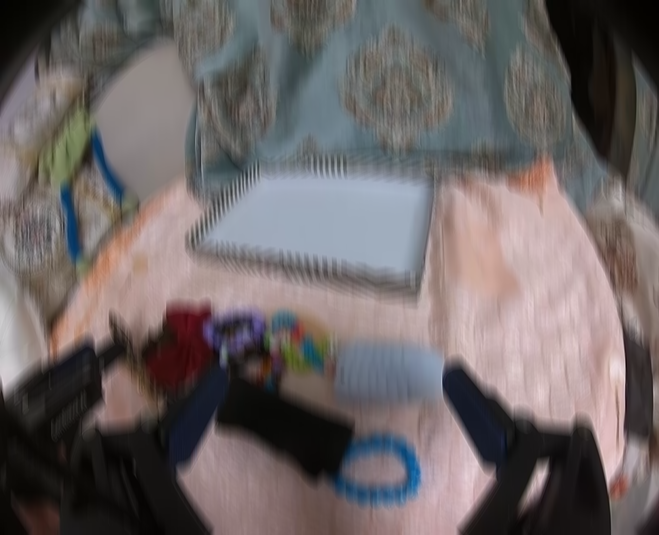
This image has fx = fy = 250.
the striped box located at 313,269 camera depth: 26.4 centimetres
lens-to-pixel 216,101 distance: 35.5 centimetres
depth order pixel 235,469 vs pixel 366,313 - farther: Pixel 366,313
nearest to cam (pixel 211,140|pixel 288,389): Pixel 288,389
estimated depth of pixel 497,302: 22.2 centimetres
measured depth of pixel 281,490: 15.2 centimetres
